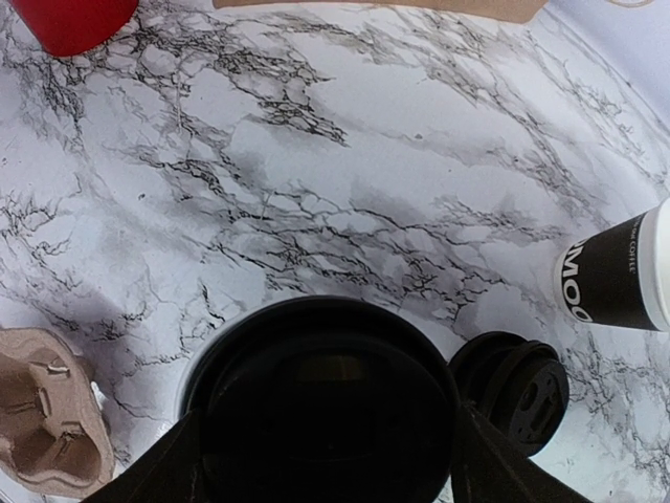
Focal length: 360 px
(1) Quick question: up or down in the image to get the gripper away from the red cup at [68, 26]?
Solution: down
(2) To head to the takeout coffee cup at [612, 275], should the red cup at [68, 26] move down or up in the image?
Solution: down
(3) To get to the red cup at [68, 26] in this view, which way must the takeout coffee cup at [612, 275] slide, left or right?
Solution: left
